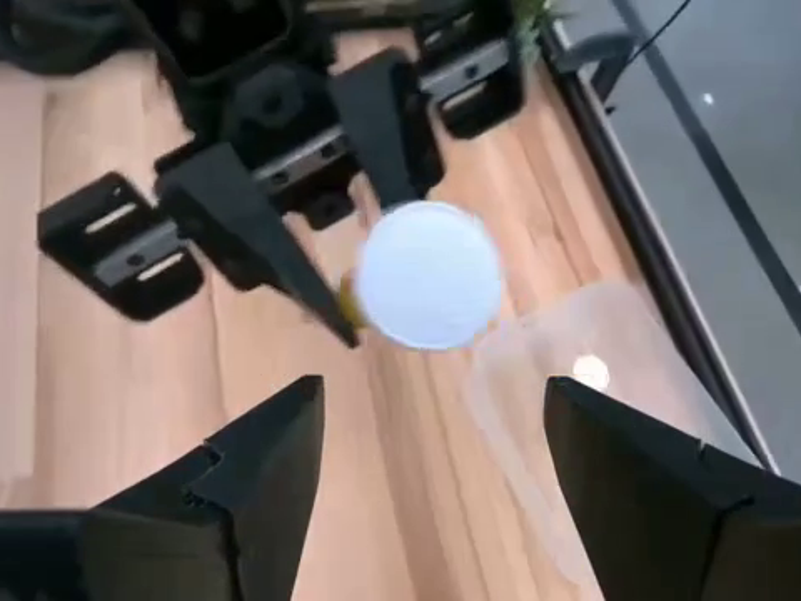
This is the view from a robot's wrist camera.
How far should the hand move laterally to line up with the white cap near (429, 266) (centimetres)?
left 0.5
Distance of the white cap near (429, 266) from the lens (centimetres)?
8.5
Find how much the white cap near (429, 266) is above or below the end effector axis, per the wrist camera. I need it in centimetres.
up 3.1
